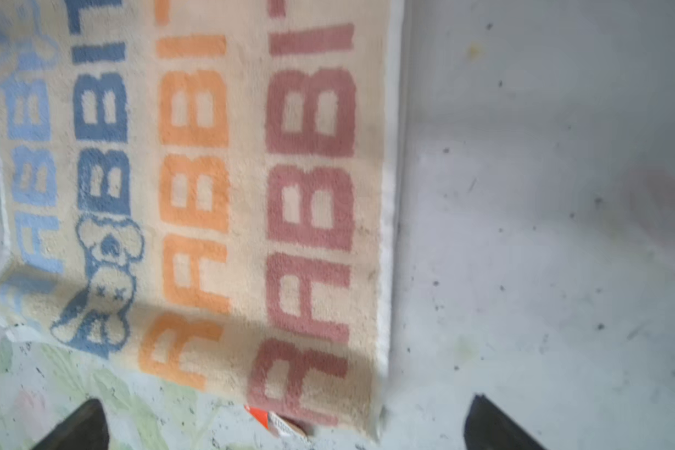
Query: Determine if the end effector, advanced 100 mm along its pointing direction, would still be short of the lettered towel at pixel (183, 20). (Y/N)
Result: Y.
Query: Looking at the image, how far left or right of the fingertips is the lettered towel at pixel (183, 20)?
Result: 4.8 cm left.
